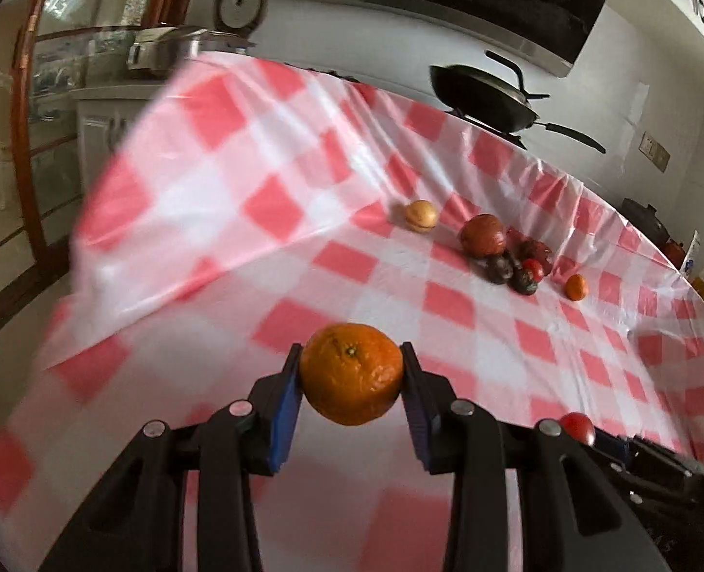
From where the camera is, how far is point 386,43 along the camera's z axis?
75.3cm

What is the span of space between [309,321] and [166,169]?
0.500 feet

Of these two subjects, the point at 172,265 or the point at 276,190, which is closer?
the point at 172,265

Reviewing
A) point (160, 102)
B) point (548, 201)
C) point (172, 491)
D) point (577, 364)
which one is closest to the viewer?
point (172, 491)

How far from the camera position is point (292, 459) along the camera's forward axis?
0.449 feet

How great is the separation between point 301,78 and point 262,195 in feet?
0.468

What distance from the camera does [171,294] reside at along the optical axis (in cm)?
18.0

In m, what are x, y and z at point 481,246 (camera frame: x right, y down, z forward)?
(0.170, -0.051, 0.365)

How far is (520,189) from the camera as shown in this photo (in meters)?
0.390

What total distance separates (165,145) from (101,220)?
2.61 inches

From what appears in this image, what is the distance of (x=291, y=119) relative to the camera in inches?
9.60

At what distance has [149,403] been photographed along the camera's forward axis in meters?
0.131

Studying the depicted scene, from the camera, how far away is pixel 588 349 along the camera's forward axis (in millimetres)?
301

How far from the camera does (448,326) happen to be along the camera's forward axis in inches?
10.27

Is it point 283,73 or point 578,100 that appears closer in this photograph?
point 283,73

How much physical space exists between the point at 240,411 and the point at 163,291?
0.142m

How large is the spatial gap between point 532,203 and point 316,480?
0.460 m

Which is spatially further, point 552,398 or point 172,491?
point 552,398

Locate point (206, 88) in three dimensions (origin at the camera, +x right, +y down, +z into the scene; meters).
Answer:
(-0.106, -0.142, 0.163)

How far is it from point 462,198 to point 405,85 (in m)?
0.669

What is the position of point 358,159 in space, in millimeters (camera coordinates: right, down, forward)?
(8, -159, 353)

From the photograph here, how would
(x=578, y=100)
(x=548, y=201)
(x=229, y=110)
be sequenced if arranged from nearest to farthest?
(x=229, y=110)
(x=548, y=201)
(x=578, y=100)

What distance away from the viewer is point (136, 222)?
15.5 cm
